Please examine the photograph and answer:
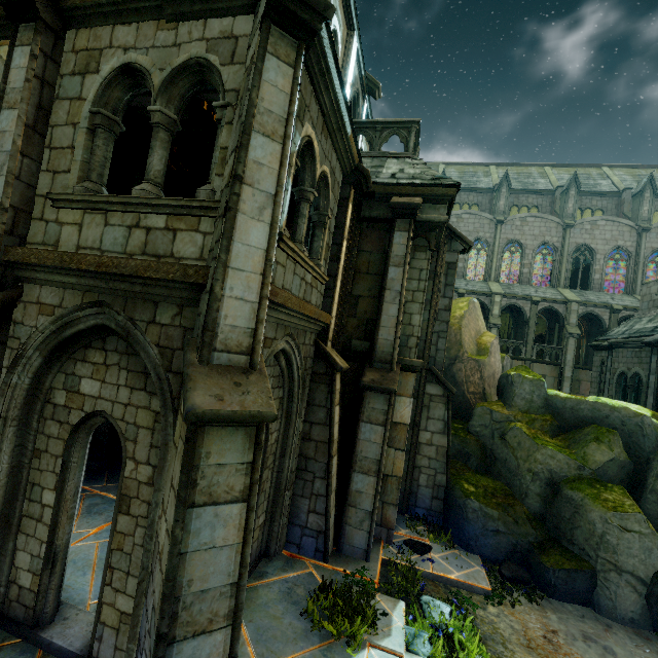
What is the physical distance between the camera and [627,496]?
7.09 metres

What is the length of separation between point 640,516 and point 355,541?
18.9 feet

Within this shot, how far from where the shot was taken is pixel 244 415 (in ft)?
9.95

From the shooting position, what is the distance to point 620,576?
652cm

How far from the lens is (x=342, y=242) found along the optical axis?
716 centimetres

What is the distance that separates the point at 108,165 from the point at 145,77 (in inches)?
48.4

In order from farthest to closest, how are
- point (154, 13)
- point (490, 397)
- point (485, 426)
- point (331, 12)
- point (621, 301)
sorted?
1. point (621, 301)
2. point (490, 397)
3. point (485, 426)
4. point (154, 13)
5. point (331, 12)

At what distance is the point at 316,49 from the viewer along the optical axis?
438 cm

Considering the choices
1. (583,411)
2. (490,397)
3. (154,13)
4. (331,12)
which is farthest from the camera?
(490,397)

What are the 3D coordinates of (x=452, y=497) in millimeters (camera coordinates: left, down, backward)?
(-3195, 4335, -8484)

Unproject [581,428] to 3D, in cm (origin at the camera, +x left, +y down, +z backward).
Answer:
(-685, 269, -893)

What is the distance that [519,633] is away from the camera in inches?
230

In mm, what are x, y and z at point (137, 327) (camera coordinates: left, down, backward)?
(2257, -18, -3873)

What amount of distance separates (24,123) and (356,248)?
6.26 meters

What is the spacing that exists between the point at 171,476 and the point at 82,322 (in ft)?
7.61

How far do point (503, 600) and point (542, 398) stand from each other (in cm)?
549

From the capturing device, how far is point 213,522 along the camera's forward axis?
2992 mm

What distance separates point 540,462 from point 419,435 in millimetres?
2942

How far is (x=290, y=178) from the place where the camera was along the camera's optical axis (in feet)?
15.4

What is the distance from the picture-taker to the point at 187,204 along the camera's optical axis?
3734 mm

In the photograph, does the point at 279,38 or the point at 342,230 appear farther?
the point at 342,230

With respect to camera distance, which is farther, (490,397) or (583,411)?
(490,397)

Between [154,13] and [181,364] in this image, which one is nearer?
[181,364]
